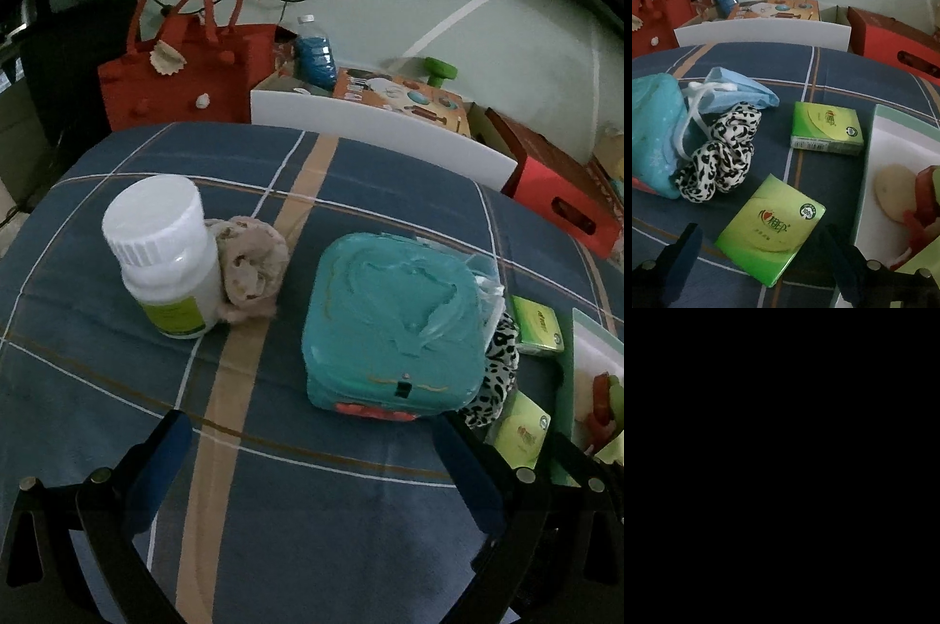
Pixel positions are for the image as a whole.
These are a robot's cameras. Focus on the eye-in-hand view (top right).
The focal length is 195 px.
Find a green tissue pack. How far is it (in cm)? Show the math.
Location: (771, 230)
Edge pixels: (741, 207), (799, 250)
Apparent size = sqrt((799 - 741)**2 + (250 - 207)**2) = 72 px
Actual size ~ 4.6 cm
Distance = focal length * actual size / apparent size = 195 * 4.6 / 72 = 12.5 cm
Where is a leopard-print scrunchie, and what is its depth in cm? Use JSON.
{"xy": [721, 161], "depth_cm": 12.3}
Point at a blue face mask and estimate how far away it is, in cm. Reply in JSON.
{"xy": [737, 90], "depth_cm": 15.6}
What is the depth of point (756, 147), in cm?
17.7
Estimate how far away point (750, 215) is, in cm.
12.2
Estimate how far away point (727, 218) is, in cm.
14.7
